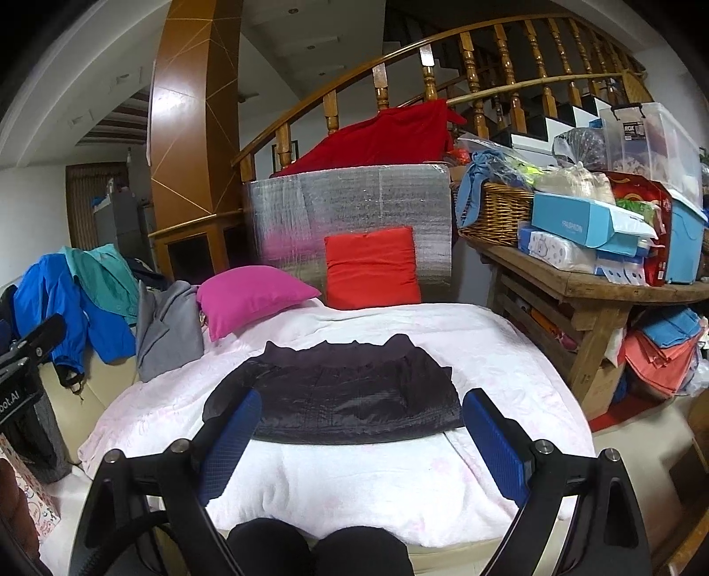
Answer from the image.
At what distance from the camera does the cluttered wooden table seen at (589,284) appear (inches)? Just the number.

18.5

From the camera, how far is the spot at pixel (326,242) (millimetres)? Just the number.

1282

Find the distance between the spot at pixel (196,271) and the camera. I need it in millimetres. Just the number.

1179

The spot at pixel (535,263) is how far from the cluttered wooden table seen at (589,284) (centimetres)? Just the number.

17.3

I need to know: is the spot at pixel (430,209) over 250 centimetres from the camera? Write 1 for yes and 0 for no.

0

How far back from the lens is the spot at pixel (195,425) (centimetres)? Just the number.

51.9

